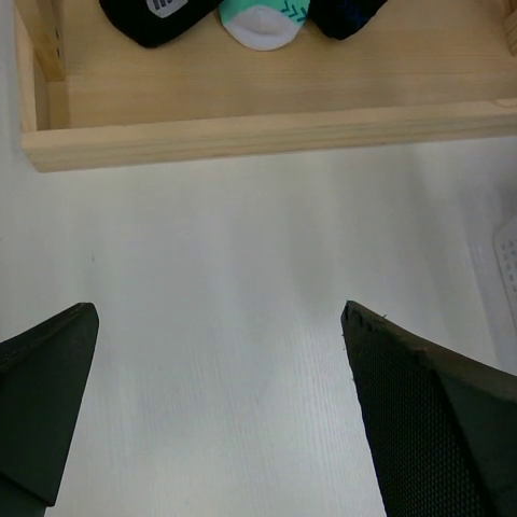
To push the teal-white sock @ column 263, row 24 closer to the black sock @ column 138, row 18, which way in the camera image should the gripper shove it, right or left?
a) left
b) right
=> a)
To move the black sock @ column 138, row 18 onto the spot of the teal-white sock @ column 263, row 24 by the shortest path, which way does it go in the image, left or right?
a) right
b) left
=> a)
